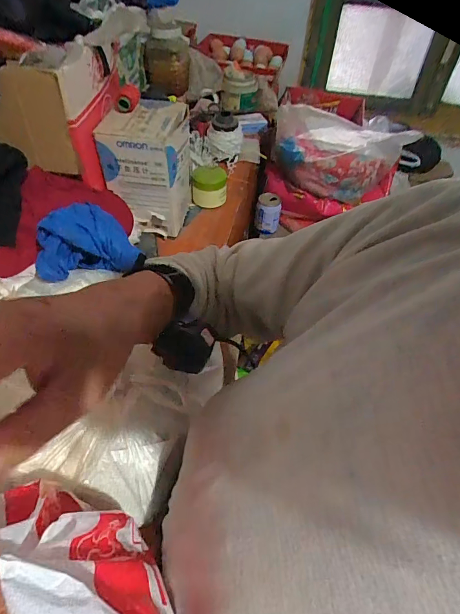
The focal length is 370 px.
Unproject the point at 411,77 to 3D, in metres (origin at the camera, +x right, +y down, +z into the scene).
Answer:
(0.624, -0.788, 1.267)

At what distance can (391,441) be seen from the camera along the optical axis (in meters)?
0.169

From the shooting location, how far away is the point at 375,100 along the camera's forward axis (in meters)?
1.235

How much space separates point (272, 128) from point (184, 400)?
81.9 centimetres

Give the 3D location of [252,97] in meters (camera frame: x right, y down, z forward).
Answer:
(0.059, -0.534, 0.940)

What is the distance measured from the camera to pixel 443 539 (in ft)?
0.467

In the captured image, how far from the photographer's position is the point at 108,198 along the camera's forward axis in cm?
55.7

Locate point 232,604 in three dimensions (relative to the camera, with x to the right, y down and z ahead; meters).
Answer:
(0.001, 0.167, 0.206)

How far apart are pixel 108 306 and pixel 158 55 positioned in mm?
888

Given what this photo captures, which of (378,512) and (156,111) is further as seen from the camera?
(156,111)

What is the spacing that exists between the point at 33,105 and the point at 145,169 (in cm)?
16.5

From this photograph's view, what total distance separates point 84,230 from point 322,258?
0.303 meters

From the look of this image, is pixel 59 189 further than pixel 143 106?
No

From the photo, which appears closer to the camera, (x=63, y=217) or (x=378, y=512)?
(x=378, y=512)

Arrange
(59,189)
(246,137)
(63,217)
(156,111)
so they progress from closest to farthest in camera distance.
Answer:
(63,217) → (59,189) → (156,111) → (246,137)

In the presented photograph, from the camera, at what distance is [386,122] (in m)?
1.250

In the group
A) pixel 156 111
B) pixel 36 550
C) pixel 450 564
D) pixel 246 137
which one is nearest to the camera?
pixel 450 564

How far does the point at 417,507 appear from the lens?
0.152m

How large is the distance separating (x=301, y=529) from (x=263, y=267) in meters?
0.214

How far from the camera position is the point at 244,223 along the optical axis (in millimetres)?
962

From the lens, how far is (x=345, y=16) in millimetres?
1114

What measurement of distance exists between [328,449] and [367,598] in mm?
61

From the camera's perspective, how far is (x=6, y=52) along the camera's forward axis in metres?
0.421
